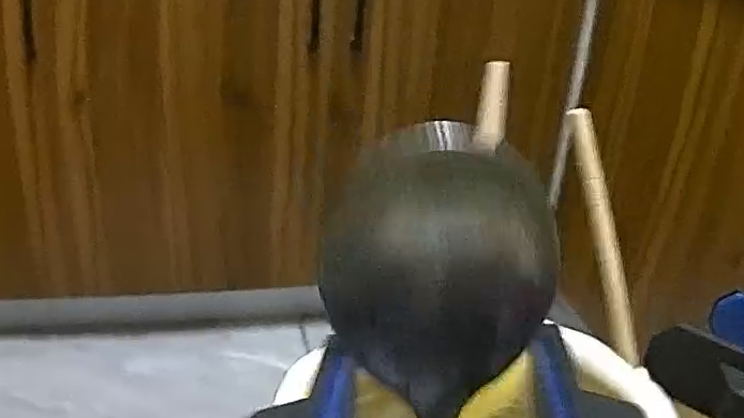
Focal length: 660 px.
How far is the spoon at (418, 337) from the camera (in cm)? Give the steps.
Real span ≈ 3.2 cm
Edge pixels: (324, 303), (503, 369)
Span in the image = √((503 − 324)² + (369 − 303)²) = 191 px
Distance from the camera = focal length × real span / span in the image = 660 × 3.2 / 191 = 11.1 cm
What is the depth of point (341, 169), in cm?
102.3
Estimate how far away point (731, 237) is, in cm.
76.3
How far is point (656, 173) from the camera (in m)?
0.91
